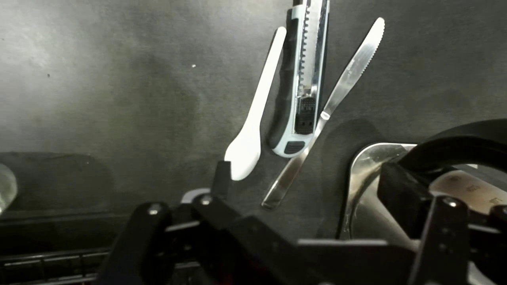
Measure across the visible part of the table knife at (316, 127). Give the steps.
Actual size ≈ 21.8 cm
Endpoints: (266, 208), (384, 22)
Size in the image = √((384 − 266)² + (208 − 22)²) = 220 px
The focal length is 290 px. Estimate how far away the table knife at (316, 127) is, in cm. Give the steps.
Distance from the camera = focal length × actual size / size in the image = 290 × 21.8 / 220 = 28.7 cm
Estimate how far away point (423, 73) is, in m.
0.302
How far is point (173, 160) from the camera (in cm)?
27.4
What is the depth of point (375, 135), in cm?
31.3
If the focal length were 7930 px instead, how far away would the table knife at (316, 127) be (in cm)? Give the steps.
Distance from the camera = focal length × actual size / size in the image = 7930 × 21.8 / 220 = 785.8 cm
